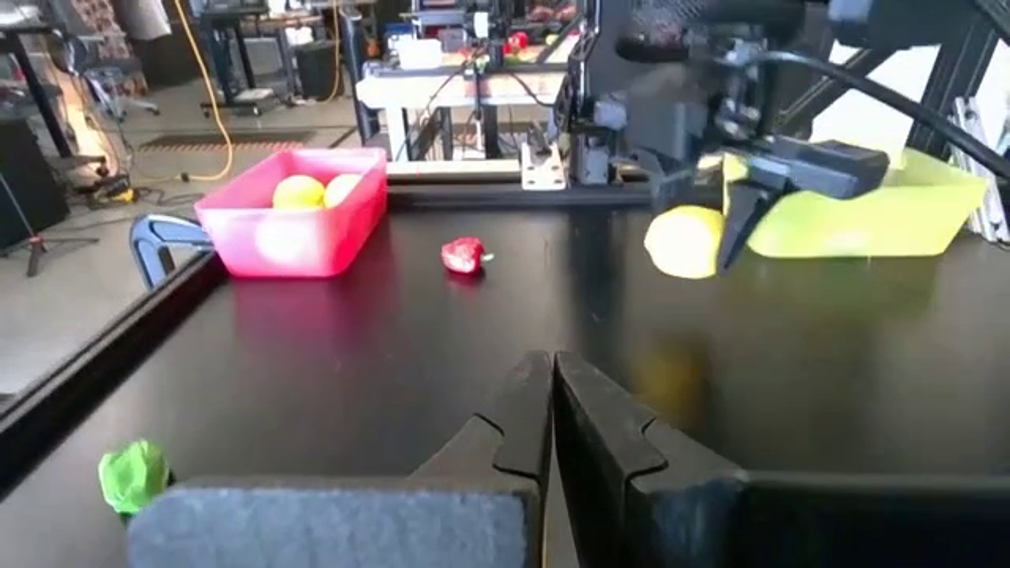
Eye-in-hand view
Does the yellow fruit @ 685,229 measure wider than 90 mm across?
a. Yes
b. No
b. No
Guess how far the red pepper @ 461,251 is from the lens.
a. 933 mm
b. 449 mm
b. 449 mm
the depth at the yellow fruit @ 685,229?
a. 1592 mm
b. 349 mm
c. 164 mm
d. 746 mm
b. 349 mm
